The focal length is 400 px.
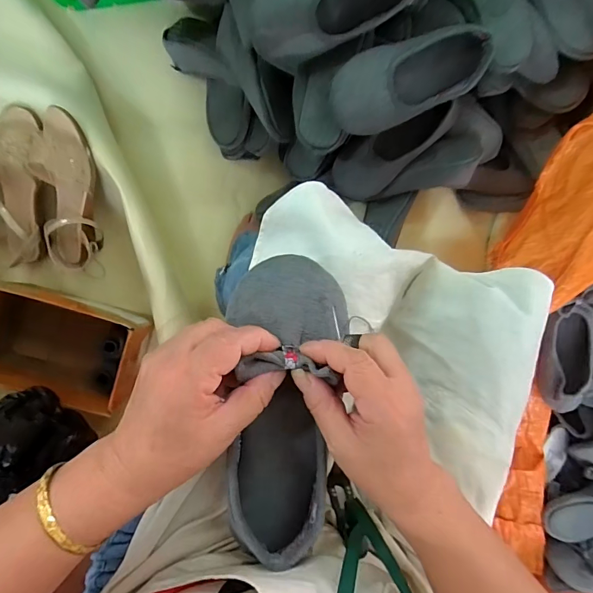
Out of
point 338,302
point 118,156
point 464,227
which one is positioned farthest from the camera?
point 464,227

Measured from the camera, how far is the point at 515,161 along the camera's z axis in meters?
0.780

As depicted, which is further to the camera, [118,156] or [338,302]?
[118,156]

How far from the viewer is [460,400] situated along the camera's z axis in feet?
1.214

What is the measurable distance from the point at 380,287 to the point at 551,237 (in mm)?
396

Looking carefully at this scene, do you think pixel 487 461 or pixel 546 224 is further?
pixel 546 224

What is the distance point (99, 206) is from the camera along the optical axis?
70.8 centimetres

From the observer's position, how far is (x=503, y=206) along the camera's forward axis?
819 mm

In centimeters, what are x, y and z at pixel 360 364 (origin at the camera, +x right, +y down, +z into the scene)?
(4.0, 4.3, 25.6)

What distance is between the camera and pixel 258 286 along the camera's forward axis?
0.298 metres

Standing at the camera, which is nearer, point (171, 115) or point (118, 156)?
point (118, 156)

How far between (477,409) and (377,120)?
37.9cm

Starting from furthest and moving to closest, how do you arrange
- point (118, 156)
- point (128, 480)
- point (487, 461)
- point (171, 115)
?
point (171, 115) > point (118, 156) > point (487, 461) > point (128, 480)

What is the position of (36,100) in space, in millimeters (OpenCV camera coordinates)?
(-407, -307, 632)

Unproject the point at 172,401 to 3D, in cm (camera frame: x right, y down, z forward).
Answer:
(-7.2, 6.1, 23.5)

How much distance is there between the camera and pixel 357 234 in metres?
0.362

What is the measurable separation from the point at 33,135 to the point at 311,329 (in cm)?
58.7

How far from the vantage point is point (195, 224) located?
2.543 feet

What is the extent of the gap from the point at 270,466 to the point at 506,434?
0.735 ft

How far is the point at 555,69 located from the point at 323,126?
1.238ft

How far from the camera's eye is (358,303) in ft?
1.156

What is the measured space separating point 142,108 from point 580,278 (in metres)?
0.765

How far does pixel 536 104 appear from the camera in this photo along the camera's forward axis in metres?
0.693
